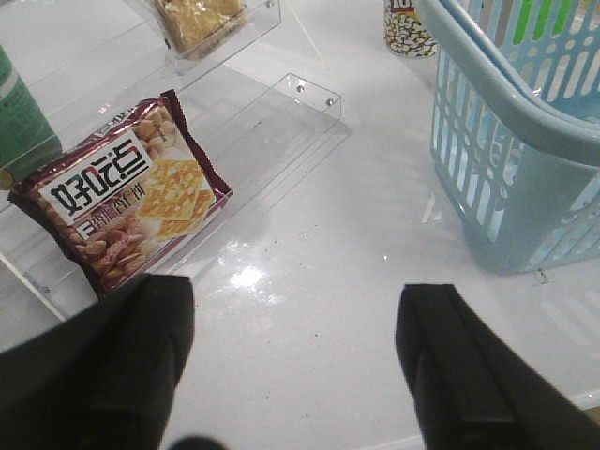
Moving the green plastic bottle near (28,136) only sideways to close the gap with the red snack pack near (138,187), does it go right or left? Answer in JSON.
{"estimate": "right"}
Someone told to hand over the left one of the red snack pack near (138,187) and the green plastic bottle near (28,136), as seen in this photo, gives the red snack pack near (138,187). Was that wrong? Answer in JSON.
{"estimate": "yes"}
